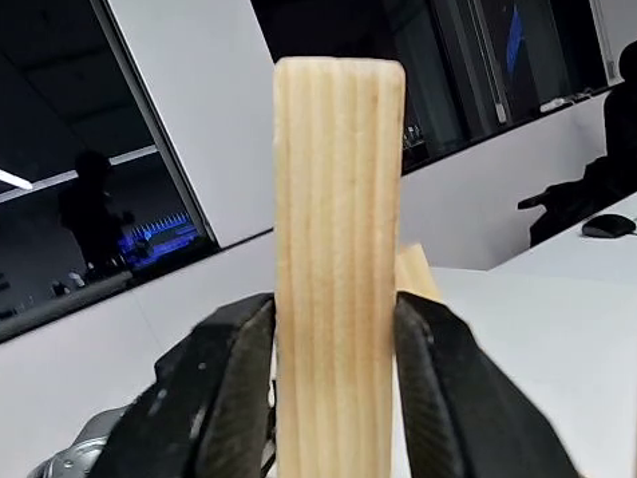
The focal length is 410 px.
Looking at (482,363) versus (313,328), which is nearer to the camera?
(482,363)

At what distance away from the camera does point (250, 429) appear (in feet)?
0.246

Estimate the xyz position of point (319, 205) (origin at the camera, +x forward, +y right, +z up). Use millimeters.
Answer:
(95, 0, 8)

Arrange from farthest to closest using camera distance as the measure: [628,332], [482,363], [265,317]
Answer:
1. [628,332]
2. [265,317]
3. [482,363]

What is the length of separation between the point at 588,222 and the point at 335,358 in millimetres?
919

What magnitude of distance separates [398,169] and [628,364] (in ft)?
1.525

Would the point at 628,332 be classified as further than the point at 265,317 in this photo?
Yes

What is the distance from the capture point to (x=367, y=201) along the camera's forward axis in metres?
0.094

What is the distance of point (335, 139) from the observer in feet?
0.310

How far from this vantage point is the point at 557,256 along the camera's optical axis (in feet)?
2.524

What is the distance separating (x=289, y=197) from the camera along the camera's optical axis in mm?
96

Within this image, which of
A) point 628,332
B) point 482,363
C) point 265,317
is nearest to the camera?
point 482,363

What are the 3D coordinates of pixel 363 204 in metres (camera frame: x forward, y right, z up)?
(0.094, 0.010, 0.008)

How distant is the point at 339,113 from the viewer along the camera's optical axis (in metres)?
0.094

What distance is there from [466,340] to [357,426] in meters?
0.043

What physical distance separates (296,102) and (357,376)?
6.5cm

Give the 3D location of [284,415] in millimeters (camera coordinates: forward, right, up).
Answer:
(101, -9, -45)

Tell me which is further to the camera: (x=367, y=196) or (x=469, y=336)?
(x=367, y=196)

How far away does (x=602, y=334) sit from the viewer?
0.474 m

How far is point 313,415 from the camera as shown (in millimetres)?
99

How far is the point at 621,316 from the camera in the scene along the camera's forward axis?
493 mm
